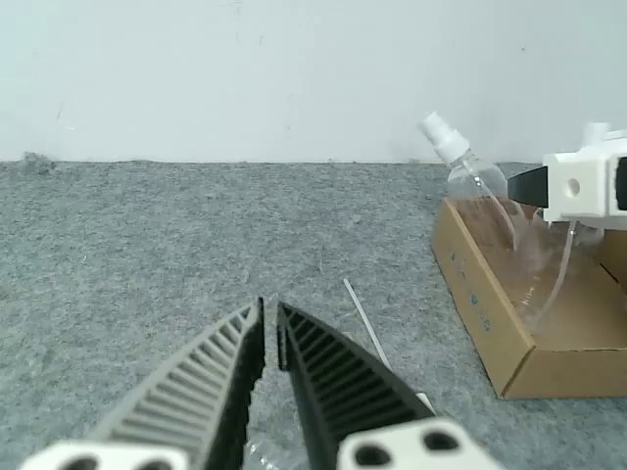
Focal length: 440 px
Depth check: is the spot at pixel (473, 190) in front of the spot at pixel (260, 110) from the camera's point of view?
a. No
b. Yes
Answer: b
Would you say the spot at pixel (226, 56) sits under 10 inches away from the camera?
a. No
b. Yes
Answer: a
Camera-to-spot at pixel (513, 46) range?
a. 34.7 inches
b. 17.9 inches
c. 67.3 inches
Answer: b
Which one is more distant from the lens: the spot at pixel (412, 399) or the spot at pixel (75, 109)?
a. the spot at pixel (412, 399)
b. the spot at pixel (75, 109)
Answer: b
What is the true 3D distance from the spot at pixel (75, 109) to the spot at pixel (260, 110)?
a. 4.1 inches
b. 7.2 inches
Answer: b
How far is the spot at pixel (385, 223) from where the picture was taken?
a. 16.7 inches
b. 4.6 inches
c. 8.7 inches
Answer: a
What is the direct line distance between the spot at pixel (513, 46) and the spot at pixel (226, 56)?
a. 3.8 inches
b. 20.0 inches
c. 6.6 inches
d. 11.5 inches
Answer: d
